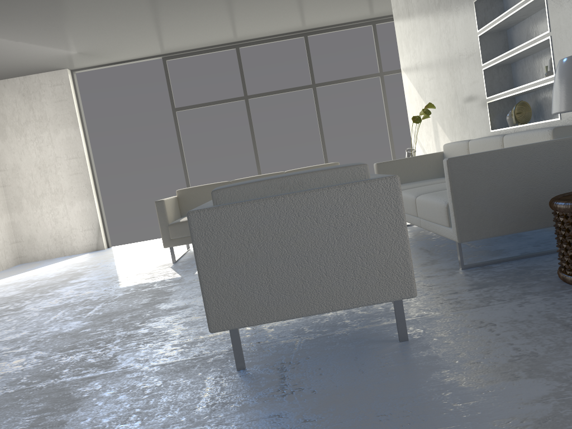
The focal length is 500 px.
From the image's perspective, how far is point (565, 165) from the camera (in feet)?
8.24

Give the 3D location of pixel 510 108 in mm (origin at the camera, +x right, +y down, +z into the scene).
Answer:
(1717, -815, 3792)

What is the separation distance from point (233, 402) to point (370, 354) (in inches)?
19.6

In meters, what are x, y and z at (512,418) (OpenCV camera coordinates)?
(0.54, 0.49, 1.19)

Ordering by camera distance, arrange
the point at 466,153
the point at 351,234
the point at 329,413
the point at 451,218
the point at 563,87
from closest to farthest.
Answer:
the point at 329,413 → the point at 351,234 → the point at 563,87 → the point at 451,218 → the point at 466,153

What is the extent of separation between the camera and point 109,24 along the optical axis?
528 centimetres

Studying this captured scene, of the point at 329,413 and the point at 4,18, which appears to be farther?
the point at 4,18

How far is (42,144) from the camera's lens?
22.2 ft

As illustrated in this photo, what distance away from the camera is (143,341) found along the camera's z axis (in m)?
2.32

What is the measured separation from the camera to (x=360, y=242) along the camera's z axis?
172 centimetres

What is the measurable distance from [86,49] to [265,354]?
535 centimetres

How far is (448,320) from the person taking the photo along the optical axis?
1.91m

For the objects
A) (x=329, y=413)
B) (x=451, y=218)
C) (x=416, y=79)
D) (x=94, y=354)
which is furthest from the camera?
(x=416, y=79)

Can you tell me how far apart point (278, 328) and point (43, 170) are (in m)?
5.77

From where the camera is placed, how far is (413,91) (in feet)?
18.3

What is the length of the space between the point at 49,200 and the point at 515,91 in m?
5.97

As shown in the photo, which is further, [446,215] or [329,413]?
[446,215]

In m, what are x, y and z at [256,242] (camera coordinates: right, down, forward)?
(-0.10, 0.10, 1.71)

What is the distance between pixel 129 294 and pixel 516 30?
3.37 metres

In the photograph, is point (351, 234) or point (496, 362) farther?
point (351, 234)

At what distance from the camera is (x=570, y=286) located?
2.06 metres

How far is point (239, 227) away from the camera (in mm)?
1708

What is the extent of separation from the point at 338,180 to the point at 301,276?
0.36 metres
